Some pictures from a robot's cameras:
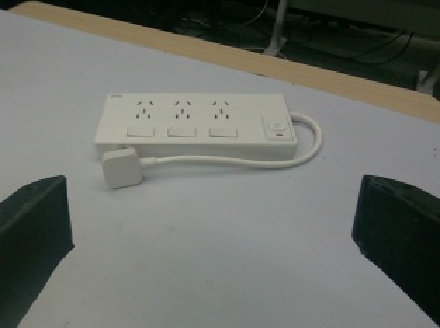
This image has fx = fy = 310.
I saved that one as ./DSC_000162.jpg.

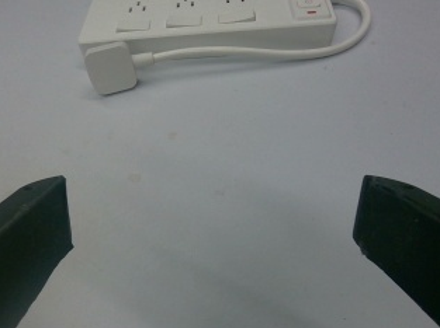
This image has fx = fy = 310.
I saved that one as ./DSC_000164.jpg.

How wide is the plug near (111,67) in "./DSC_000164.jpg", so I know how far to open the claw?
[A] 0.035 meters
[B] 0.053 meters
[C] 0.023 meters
A

